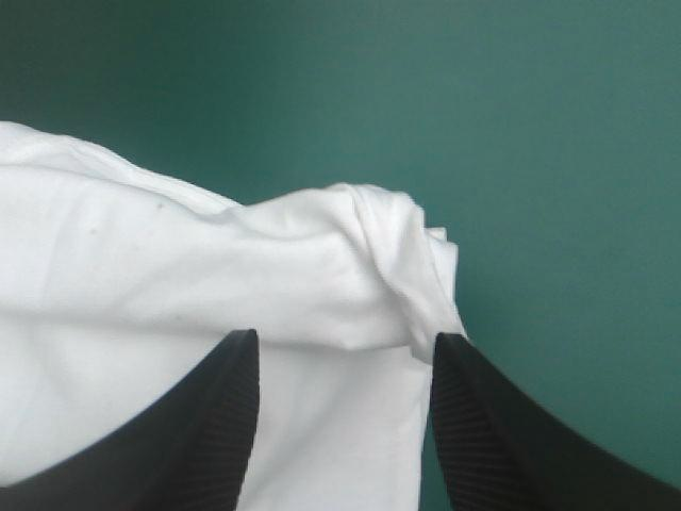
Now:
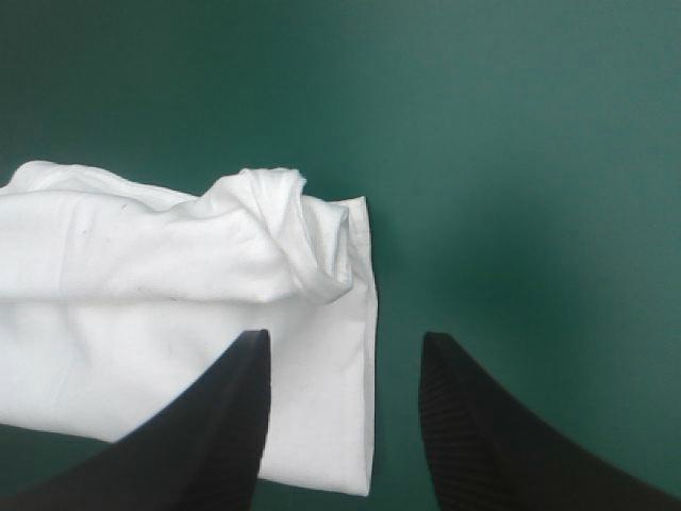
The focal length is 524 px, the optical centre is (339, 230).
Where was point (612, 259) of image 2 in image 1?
out of view
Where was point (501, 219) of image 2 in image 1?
[595, 270]
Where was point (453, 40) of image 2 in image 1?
[565, 64]
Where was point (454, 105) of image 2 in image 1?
[557, 136]
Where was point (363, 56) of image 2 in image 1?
[456, 63]
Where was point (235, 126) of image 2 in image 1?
[284, 117]
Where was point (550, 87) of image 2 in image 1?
[665, 134]
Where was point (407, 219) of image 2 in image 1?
[485, 257]
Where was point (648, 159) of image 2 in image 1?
out of view
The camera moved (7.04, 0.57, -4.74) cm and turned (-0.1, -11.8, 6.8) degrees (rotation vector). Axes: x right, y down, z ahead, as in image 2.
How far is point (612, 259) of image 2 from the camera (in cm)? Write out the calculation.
Same point in image 1: out of view, so can't triangulate
Depth ≈ 21.5 cm
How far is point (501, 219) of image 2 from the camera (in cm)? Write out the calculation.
Same point in image 1: (595, 270)
Lens distortion: small
With the camera's turn undone = (595, 270) rotated by (0.1, 11.8, -6.8) degrees = (749, 233)
Shift in x = 749 - 501 = 248 px
Pixels from centre = 749 - 339 = 410 px
Depth = (focal length × move right - pixels from centre × move ahead) / shift = (524 × 7.04 - 410 × (-4.74)) / 248 = (3688.96 - (-1943.4)) / 248 = 5632.36 / 248 = 22.7 cm
